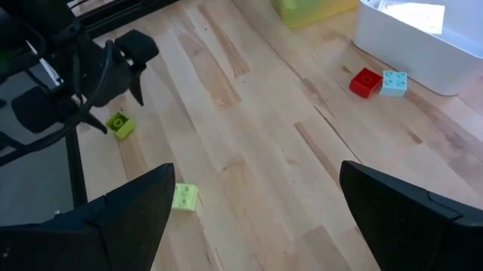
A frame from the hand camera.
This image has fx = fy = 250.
* **gap fingertips the light-blue brick at (395, 81):** 13.2 inches
* **remaining stroke from the jaw tips to the light green brick at (185, 199):** 6.7 inches
* **lateral move to align with the light green brick at (185, 199):** left 3.2 inches
